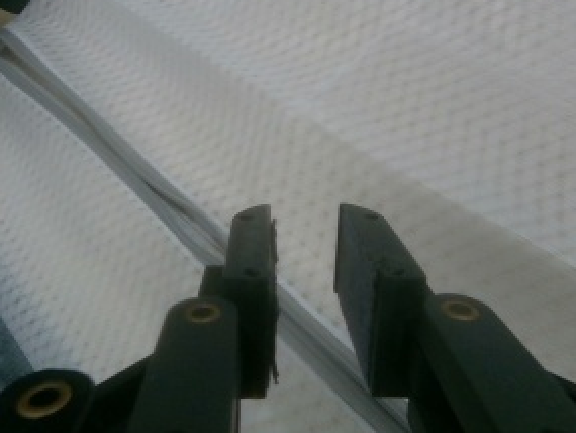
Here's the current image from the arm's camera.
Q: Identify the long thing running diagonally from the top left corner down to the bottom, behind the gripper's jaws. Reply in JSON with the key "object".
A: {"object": "zipper"}
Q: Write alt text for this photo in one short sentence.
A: A dark robotic gripper hovers over white mesh fabric with a pale strip running diagonally across it.
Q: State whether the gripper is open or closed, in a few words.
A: It is open.
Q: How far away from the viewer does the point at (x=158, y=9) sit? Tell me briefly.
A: The point at (x=158, y=9) lies at roughly 9.1in from the camera.
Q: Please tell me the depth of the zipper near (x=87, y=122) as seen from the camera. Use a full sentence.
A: Relative to the camera, the zipper near (x=87, y=122) sits at a depth of 8.5in.
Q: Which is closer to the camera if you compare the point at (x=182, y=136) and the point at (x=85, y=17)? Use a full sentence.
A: Comparing how far the point at (x=182, y=136) and the point at (x=85, y=17) are from the camera, the nearer is the point at (x=182, y=136).
